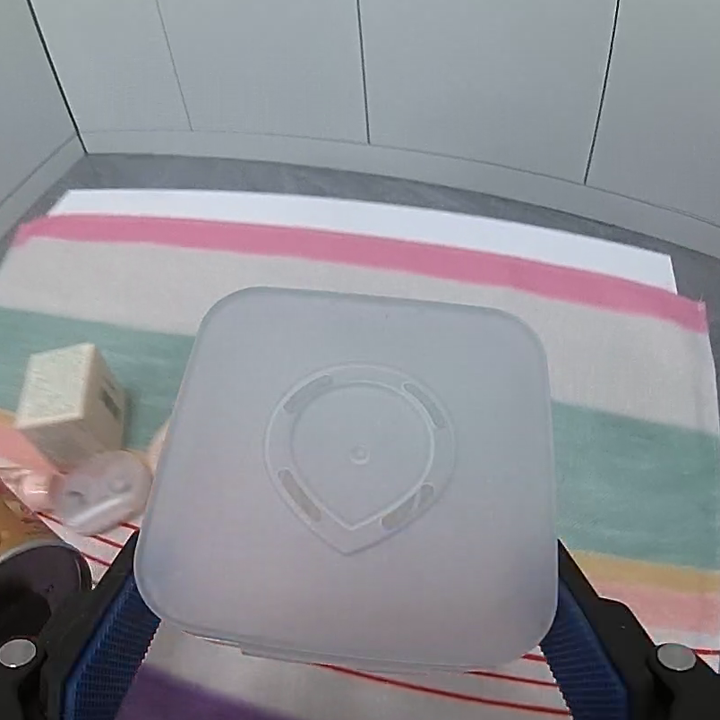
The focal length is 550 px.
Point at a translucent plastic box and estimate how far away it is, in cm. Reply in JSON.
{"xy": [350, 501], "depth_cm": 10.3}
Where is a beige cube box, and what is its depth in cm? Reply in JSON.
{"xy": [72, 399], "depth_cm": 26.2}
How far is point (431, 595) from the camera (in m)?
0.095
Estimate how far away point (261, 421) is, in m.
0.112
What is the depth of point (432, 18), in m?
0.825
